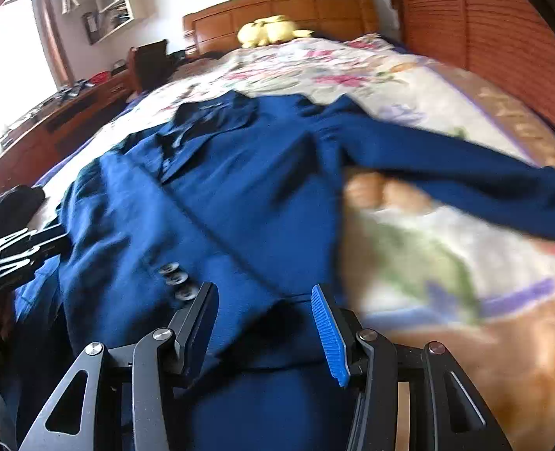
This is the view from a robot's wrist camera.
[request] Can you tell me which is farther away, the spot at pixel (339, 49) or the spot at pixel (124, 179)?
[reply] The spot at pixel (339, 49) is further.
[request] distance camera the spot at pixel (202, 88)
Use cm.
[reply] Somewhere near 73.9 centimeters.
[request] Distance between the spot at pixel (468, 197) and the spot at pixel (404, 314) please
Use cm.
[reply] The distance is about 12.9 centimeters.
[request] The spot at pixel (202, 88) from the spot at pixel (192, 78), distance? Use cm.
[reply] Best guess: 44.2 centimeters.
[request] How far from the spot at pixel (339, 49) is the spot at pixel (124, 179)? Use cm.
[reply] Somewhere around 114.1 centimeters.
